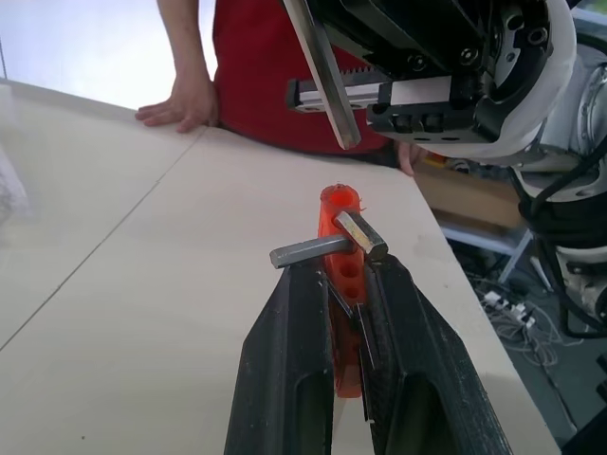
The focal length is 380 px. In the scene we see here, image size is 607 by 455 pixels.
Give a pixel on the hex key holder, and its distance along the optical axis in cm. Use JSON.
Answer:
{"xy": [341, 276], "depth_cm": 8.7}

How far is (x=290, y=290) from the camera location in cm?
7.5

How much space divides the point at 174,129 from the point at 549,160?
0.586 metres

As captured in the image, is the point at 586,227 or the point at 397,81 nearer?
the point at 397,81

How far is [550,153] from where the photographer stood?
18.3 cm

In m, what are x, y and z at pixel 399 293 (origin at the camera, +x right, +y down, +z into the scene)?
(0.019, 0.013, 0.074)

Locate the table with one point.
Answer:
(142, 246)

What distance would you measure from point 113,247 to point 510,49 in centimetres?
33.5

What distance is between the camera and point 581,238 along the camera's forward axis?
208 mm

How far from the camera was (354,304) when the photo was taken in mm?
81

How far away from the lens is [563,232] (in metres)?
0.212

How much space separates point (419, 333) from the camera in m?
0.066

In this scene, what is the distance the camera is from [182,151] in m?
0.562

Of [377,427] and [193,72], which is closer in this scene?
[377,427]

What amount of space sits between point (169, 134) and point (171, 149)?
0.228 feet

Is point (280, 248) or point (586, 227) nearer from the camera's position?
point (280, 248)

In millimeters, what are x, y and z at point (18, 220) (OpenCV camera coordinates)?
(-263, -8, 341)

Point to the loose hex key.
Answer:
(321,70)

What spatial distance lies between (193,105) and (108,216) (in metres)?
0.330

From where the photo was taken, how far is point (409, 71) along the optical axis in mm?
107
